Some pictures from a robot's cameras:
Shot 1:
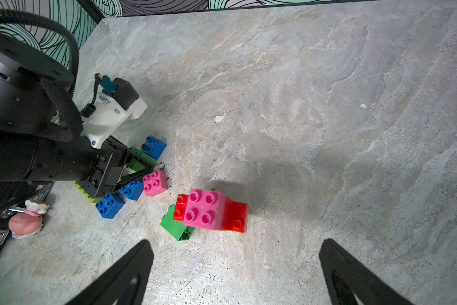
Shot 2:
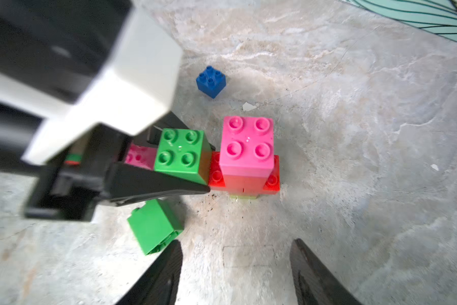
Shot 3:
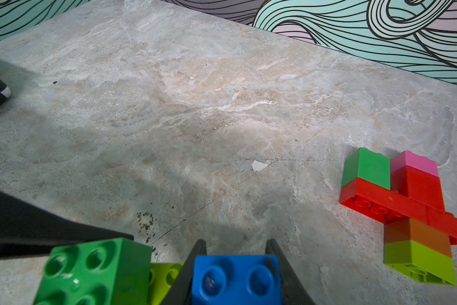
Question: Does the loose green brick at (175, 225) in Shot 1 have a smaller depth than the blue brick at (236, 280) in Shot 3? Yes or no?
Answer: No

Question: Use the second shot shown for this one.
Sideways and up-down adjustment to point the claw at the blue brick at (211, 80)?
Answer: 3.3 centimetres to the left, 6.2 centimetres up

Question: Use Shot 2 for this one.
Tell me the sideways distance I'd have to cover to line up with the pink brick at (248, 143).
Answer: 0.9 centimetres to the right

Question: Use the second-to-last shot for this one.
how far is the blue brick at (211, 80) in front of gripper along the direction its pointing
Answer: 20.3 centimetres

